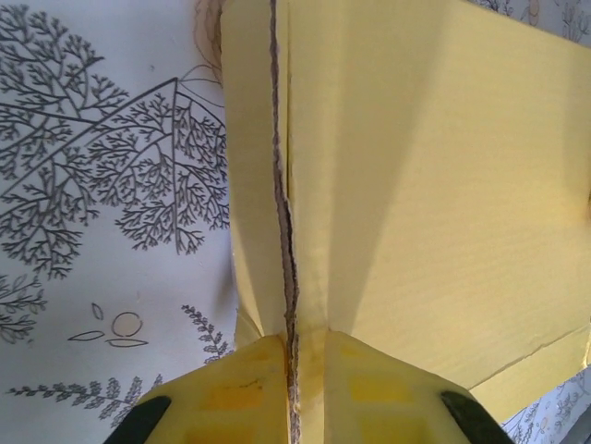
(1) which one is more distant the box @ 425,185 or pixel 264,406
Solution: the box @ 425,185
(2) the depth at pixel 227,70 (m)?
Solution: 0.095 metres
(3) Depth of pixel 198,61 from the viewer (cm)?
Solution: 9.9 centimetres
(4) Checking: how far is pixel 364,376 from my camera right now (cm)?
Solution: 7.0 centimetres
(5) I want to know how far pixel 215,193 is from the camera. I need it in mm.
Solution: 106 millimetres
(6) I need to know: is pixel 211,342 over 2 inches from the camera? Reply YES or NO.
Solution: YES
